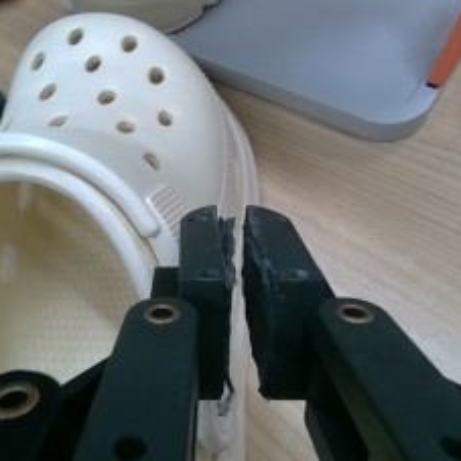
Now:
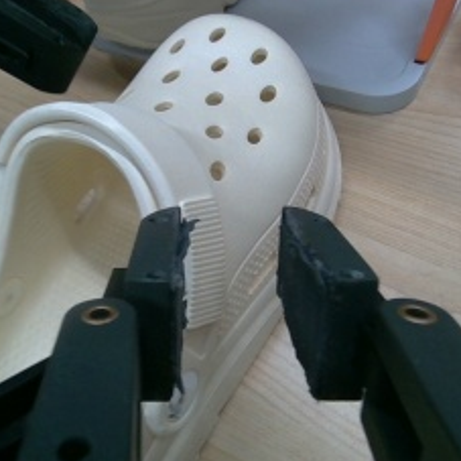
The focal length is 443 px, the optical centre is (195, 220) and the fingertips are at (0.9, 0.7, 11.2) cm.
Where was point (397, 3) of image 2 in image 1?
[417, 7]
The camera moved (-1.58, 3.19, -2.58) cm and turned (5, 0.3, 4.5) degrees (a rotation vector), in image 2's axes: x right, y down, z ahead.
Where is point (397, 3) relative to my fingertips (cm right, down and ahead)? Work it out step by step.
Same point in image 1: (417, 7)
Lens distortion: small
Corrected for the turn = (417, 7) rotated by (-5, -0.3, -4.5) degrees = (391, 37)
Parallax in y = 37 - 3 = 34 px
Pixels from centre = 37 - 220 = -183 px
Depth = (focal length × move down - pixels from centre × move ahead) / parallax = (443 × 3.19 - (-183) × (-2.58)) / 34 = (1413.17 - 472.14) / 34 = 941.03 / 34 = 27.7 cm
Right of the camera ≈ 12.7 cm
Down from the camera ≈ -13.7 cm
From the fingertips = (right, down, depth) - fingertips = (12.7, -13.7, 27.7) - (0.9, 0.7, 11.2) = (11.8, -14.4, 16.5) cm
Between the fingers? no
